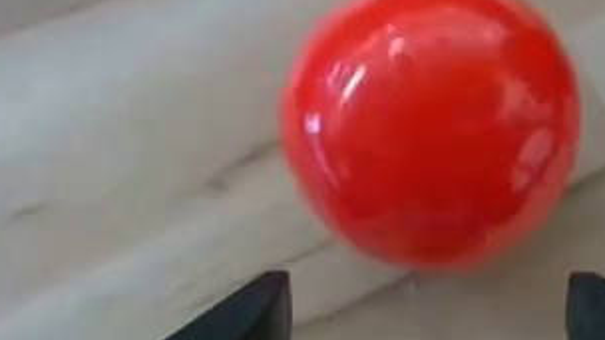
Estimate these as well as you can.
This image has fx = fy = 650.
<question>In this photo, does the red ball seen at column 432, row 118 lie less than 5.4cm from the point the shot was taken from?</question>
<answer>No.</answer>
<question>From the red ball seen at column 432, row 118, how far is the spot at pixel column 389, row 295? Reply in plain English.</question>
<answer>roughly 6cm</answer>
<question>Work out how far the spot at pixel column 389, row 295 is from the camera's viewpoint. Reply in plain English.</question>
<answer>About 15cm.</answer>
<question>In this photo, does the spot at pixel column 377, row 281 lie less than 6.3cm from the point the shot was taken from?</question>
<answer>No.</answer>
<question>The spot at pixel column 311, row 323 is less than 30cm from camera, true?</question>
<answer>Yes.</answer>
